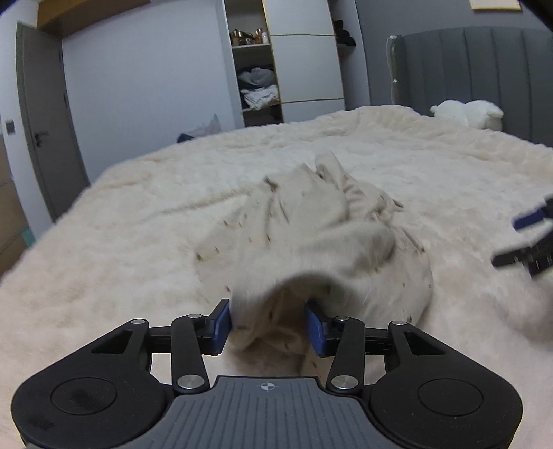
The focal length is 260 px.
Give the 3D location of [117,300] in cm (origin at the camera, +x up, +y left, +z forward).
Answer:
(-6.7, 18.2, 26.9)

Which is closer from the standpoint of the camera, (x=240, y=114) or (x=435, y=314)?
(x=435, y=314)

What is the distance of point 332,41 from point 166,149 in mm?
1663

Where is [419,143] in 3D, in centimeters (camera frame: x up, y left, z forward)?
(39.2, -58.2, 81.0)

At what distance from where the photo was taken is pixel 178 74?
178.7 cm

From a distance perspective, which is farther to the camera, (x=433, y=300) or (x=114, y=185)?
(x=114, y=185)

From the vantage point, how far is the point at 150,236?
40.7 centimetres

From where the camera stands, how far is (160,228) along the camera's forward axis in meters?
0.427

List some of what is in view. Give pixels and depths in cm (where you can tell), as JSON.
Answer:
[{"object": "crumpled cream speckled cotton garment", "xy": [311, 235]}, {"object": "fluffy cream bed", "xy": [138, 207], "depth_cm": 52.6}]

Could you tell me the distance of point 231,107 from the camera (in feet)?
6.530

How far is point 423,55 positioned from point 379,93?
65.8cm

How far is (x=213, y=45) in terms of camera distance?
5.471 ft

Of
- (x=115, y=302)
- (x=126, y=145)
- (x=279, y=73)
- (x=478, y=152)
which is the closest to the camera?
(x=115, y=302)

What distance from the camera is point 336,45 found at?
160.9 centimetres

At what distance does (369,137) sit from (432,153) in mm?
346

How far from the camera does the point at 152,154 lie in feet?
3.513

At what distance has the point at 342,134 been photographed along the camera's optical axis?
3.615 ft

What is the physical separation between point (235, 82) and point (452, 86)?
1.582 meters
